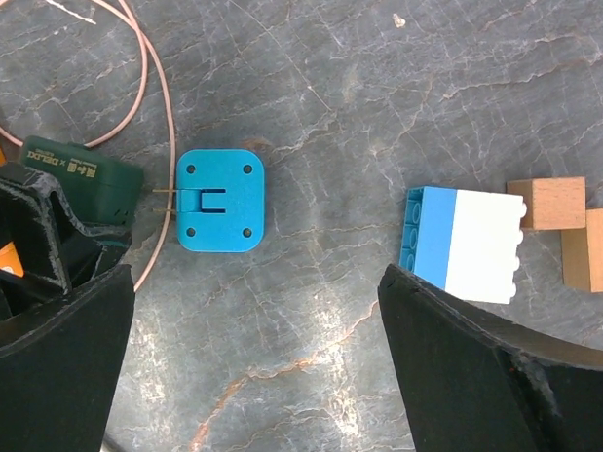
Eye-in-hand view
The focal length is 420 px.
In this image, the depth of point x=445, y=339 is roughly 10.0 cm.
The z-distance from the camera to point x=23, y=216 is 14.2 cm.
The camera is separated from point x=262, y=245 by 28.0 cm.
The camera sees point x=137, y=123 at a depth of 27.3 cm.
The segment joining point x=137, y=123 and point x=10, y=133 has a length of 9.0 cm.
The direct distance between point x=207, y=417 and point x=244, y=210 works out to 14.5 cm.
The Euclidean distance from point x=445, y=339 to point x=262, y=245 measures 19.0 cm.
